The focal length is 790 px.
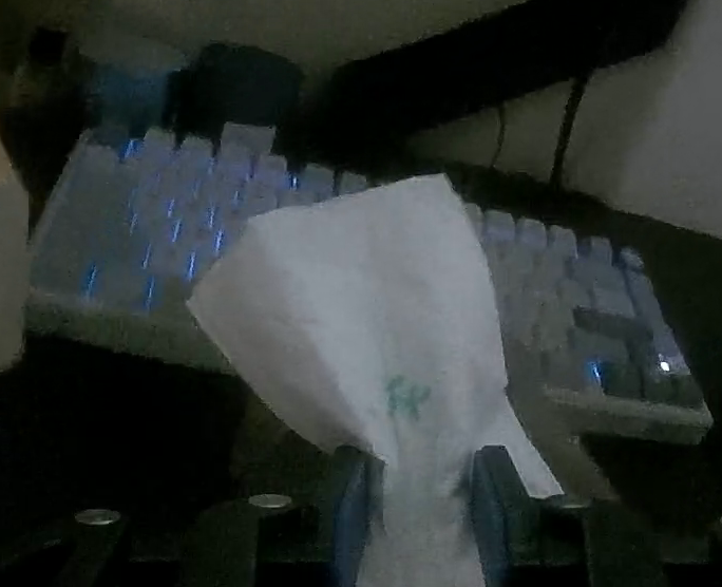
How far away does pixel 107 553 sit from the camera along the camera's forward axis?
3.26 inches

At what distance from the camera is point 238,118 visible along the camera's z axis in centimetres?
39.0

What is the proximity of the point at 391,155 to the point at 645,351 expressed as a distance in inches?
8.43

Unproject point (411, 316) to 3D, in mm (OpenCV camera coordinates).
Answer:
(10, 5, 159)

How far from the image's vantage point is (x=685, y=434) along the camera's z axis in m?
0.339

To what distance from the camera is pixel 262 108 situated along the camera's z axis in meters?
0.393

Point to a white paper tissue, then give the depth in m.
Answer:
[368, 308], 0.159 m

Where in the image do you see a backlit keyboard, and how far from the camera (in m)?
(162,227), 0.315 m

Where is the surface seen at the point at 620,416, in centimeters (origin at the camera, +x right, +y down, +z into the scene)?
(11.2, 5.4, 32.7)

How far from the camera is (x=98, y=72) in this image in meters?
0.368

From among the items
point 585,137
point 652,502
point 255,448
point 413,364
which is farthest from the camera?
point 585,137

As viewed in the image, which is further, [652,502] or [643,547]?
[652,502]

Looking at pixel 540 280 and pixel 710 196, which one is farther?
pixel 710 196

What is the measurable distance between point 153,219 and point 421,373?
19.5cm

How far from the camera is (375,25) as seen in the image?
48.7cm

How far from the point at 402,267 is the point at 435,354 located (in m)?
0.020

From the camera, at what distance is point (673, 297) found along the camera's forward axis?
1.559 ft

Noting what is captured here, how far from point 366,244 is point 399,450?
1.73 inches

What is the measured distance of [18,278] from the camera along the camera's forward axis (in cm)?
23.7
